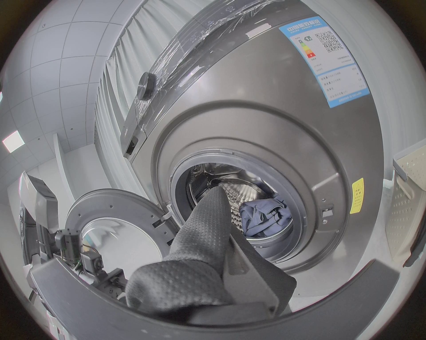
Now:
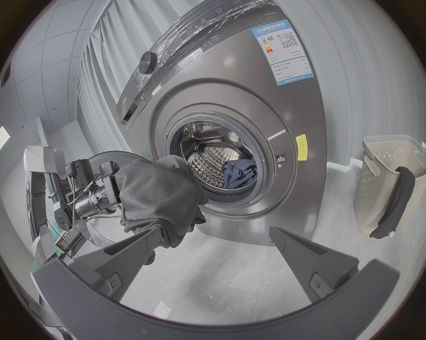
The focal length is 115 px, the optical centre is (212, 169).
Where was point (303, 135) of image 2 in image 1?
[361, 180]
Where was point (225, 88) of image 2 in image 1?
[249, 115]
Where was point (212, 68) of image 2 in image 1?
[228, 85]
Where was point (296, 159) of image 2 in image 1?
[348, 211]
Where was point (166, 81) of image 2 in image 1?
[167, 108]
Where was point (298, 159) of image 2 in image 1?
[351, 211]
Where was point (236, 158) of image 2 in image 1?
[254, 195]
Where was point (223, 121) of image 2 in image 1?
[247, 164]
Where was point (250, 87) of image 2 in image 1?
[288, 112]
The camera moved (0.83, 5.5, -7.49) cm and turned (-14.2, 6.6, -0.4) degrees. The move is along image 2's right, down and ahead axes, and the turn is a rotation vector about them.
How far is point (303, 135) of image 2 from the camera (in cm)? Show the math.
Match in image 1: (361, 180)
Lens distortion: too large to triangulate
Depth ≈ 17.5 cm
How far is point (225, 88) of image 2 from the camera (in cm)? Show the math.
Match in image 1: (249, 115)
Lens distortion: too large to triangulate
Depth ≈ 19.3 cm
